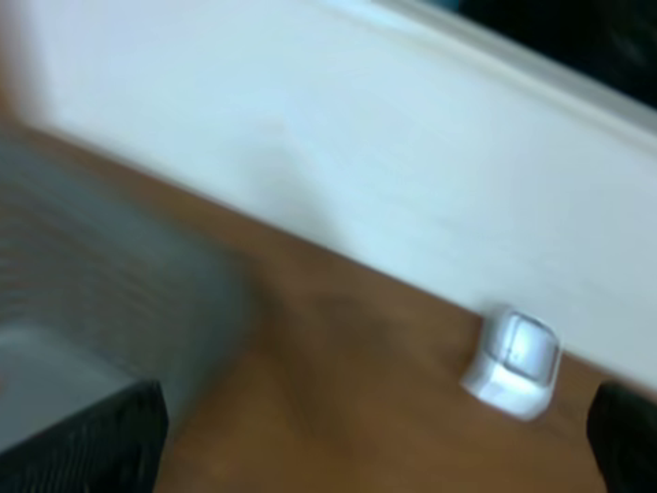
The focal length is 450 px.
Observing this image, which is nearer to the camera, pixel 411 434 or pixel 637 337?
pixel 411 434

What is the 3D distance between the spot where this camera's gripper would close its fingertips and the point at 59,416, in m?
0.472

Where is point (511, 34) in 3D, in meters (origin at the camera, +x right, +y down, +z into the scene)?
(0.235, -0.272, 0.547)

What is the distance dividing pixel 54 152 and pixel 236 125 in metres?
0.297

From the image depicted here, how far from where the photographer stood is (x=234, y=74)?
568 mm

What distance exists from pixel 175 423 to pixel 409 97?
45.2 centimetres

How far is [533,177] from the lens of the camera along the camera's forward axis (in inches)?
20.35

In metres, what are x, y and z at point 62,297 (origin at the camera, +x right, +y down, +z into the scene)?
(-0.314, 0.061, 0.560)

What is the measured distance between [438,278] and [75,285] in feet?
1.628

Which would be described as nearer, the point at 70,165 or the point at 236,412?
the point at 236,412

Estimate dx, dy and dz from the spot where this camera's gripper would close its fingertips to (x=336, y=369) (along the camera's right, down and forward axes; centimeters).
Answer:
(0.3, 12.9, 49.8)

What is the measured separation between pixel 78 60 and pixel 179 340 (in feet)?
1.337

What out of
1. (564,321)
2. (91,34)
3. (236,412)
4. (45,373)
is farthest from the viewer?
(564,321)

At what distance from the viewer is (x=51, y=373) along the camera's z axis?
482 mm

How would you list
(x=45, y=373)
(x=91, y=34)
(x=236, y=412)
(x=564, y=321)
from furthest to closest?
(x=564, y=321) → (x=91, y=34) → (x=236, y=412) → (x=45, y=373)

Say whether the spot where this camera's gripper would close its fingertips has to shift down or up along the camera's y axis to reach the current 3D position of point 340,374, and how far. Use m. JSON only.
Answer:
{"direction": "down", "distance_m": 0.135}

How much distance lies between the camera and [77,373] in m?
0.487

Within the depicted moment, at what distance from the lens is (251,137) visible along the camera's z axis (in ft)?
2.055

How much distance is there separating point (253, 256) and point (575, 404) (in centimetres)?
53.7

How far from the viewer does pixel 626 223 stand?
0.514 m

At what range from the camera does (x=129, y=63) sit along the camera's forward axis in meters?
0.614

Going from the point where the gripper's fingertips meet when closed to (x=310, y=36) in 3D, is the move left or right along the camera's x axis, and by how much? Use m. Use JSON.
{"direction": "left", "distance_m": 0.028}

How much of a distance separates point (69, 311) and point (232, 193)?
0.912 ft

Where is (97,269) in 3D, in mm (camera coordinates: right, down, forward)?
(-295, 29, 604)

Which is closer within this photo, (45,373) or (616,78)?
(45,373)

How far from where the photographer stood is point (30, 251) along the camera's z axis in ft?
1.955

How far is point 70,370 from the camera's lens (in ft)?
1.601
